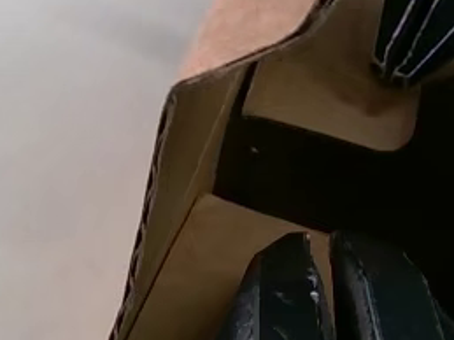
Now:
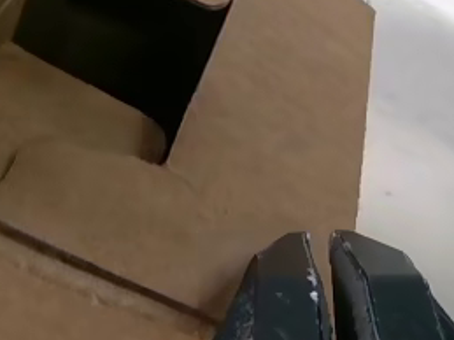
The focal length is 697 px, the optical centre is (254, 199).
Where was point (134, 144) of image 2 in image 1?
hidden
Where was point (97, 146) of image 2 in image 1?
hidden
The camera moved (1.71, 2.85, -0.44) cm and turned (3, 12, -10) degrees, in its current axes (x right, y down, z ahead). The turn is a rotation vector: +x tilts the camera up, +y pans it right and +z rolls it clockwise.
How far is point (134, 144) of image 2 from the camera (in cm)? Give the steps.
In image 1: hidden, so can't triangulate
Estimated depth ~ 10.8 cm
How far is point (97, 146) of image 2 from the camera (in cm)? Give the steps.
In image 1: hidden, so can't triangulate
Estimated depth ~ 10.4 cm
